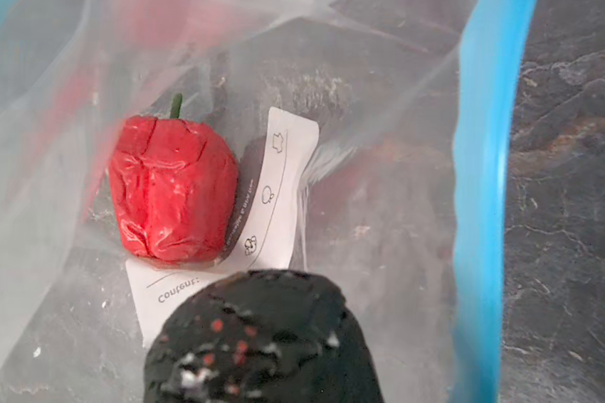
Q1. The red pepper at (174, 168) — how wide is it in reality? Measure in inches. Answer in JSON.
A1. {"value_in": 2.6}

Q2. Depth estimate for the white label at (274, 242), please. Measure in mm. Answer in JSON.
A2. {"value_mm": 255}

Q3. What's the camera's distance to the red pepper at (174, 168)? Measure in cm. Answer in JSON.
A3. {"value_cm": 24.0}

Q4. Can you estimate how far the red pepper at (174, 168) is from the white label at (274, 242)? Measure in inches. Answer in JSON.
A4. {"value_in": 2.5}

